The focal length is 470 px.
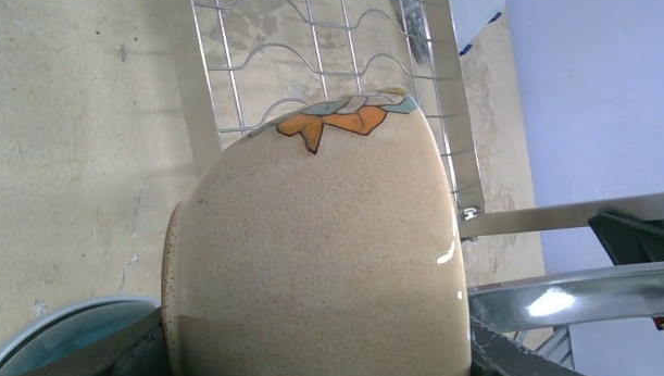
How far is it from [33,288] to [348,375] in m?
0.222

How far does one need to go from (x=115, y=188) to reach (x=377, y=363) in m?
0.240

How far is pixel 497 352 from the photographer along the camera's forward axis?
88mm

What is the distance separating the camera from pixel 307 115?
0.104m

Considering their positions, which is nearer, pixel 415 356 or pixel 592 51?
pixel 415 356

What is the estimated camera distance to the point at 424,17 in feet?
1.481

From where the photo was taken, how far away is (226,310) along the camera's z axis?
90mm

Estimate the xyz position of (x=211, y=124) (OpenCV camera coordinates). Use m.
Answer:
(-0.084, -0.044, 0.329)

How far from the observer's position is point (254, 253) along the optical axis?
0.294ft

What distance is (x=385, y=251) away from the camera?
0.281 feet

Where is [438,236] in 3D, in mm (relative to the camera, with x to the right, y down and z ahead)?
(20, 9, 86)

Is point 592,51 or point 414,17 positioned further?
point 592,51

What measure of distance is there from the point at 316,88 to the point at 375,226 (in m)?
0.342

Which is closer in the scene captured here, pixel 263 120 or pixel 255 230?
pixel 255 230

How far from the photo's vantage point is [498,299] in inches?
7.59

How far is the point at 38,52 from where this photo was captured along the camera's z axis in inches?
10.18

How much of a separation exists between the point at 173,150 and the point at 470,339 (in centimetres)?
25.9

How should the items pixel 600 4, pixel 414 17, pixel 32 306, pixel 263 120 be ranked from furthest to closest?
1. pixel 600 4
2. pixel 414 17
3. pixel 263 120
4. pixel 32 306

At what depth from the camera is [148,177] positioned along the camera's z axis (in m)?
0.293

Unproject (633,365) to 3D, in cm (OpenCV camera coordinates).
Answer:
(46.6, 27.5, 69.5)

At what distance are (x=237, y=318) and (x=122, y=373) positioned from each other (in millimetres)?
23

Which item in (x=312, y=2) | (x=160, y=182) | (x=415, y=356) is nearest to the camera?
(x=415, y=356)

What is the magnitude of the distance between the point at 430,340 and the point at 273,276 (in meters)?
0.032
